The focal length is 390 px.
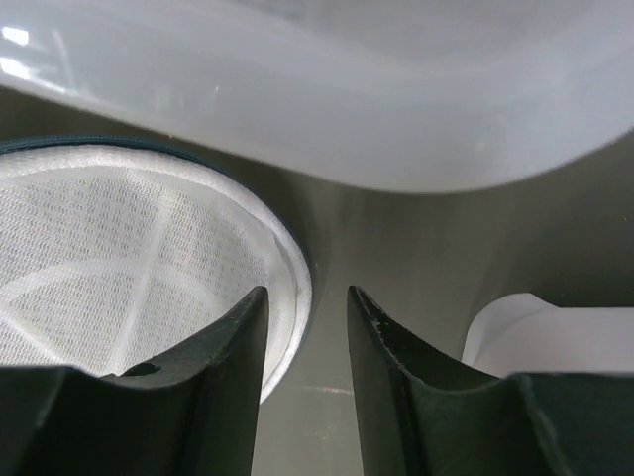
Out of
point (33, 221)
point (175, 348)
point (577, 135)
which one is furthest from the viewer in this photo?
point (577, 135)

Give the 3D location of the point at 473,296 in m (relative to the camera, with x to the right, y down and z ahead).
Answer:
(0.072, 0.025, 0.178)

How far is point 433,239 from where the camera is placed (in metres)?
0.165

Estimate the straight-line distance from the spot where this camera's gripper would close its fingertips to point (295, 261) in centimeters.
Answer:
1.8

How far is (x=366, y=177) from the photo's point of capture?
0.152 m

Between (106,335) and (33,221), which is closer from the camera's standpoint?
(33,221)

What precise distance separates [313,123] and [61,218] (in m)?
0.093

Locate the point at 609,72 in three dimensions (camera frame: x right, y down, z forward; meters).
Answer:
(0.106, -0.061, 0.139)

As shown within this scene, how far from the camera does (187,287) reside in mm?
152

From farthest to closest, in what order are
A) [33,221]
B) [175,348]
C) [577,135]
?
[577,135]
[33,221]
[175,348]

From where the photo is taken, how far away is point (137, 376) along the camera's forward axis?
0.222ft

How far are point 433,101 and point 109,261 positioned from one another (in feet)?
0.431

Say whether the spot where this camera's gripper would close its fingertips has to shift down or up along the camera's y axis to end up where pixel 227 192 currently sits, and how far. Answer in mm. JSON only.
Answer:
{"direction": "up", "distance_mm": 37}

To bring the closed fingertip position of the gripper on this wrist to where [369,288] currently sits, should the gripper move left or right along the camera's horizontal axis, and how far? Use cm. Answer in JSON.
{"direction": "right", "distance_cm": 2.8}

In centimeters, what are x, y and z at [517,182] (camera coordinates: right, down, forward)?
(8.1, -2.3, 15.5)

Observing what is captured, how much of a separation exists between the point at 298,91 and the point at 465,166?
7.0 cm

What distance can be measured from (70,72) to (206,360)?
0.379 ft

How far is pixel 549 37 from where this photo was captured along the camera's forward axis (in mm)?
133

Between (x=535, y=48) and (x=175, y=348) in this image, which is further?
(x=535, y=48)

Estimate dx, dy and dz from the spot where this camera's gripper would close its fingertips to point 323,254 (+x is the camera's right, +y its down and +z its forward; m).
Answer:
(0.006, -0.015, 0.017)

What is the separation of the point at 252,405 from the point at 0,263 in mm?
99

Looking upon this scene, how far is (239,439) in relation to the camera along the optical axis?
87 millimetres

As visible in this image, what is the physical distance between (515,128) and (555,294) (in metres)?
0.083

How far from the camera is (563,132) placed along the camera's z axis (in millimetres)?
147

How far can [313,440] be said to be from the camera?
216 mm

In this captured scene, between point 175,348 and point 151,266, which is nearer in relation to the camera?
point 175,348

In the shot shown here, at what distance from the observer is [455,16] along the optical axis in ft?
0.423
